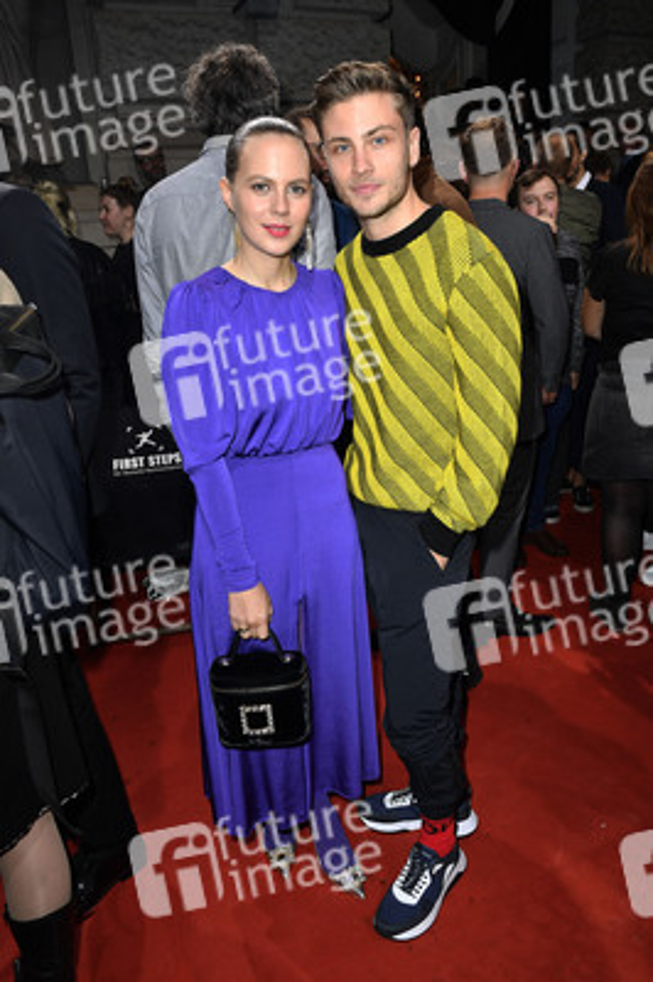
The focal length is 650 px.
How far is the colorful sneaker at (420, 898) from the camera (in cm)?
161.8
